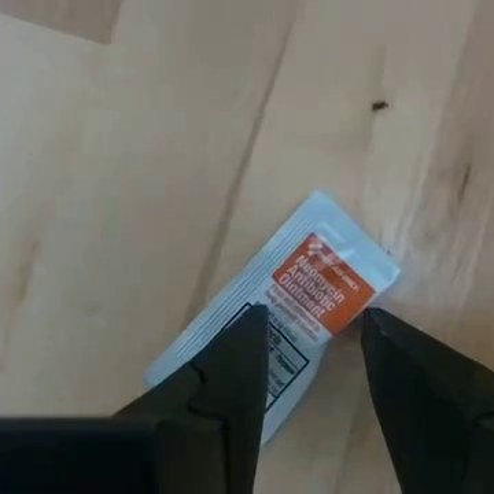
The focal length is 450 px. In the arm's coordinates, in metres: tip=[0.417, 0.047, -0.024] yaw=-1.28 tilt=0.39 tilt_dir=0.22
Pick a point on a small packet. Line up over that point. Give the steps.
Small packet: pixel (321, 269)
Spot straight below the gripper: (318, 325)
Offset right in the image ≈ 0.000 m
Offset up in the image ≈ 0.014 m
Image right, in the arm's axes = (cos(yaw), sin(yaw)) = (cos(-1.28), sin(-1.28)) = (0.287, -0.958)
Image up, in the arm's axes = (-sin(yaw), cos(yaw)) = (0.958, 0.287)
Move = offset right · image right + offset up · image up = 0.000 · (0.287, -0.958) + 0.014 · (0.958, 0.287) = (0.013, 0.004) m
Target = tip + move = (0.417, 0.047) + (0.013, 0.004) = (0.430, 0.051) m
Distance to move = √(0.013² + 0.004²) = 0.014 m
Lined up before the move (within 0.02 m)? 0.014 < 0.02, so yes
